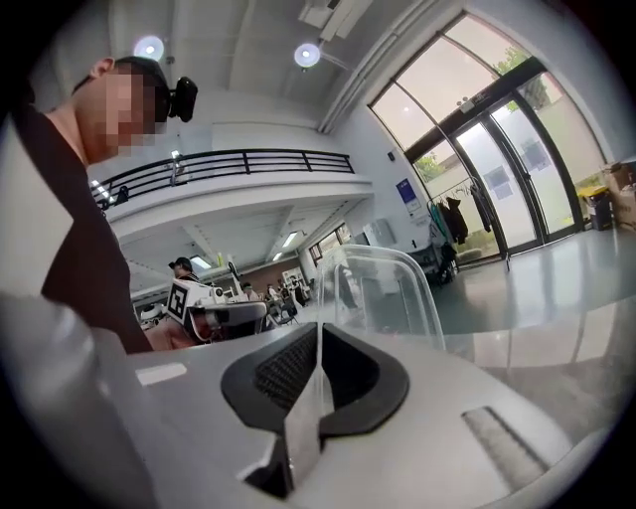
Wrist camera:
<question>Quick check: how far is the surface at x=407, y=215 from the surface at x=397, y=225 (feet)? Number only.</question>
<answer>1.1</answer>
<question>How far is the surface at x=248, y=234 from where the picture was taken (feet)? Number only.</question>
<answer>12.0</answer>
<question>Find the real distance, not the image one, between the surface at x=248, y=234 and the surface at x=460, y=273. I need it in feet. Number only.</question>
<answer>15.8</answer>
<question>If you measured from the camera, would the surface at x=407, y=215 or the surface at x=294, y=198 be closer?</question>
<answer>surface at x=294, y=198</answer>
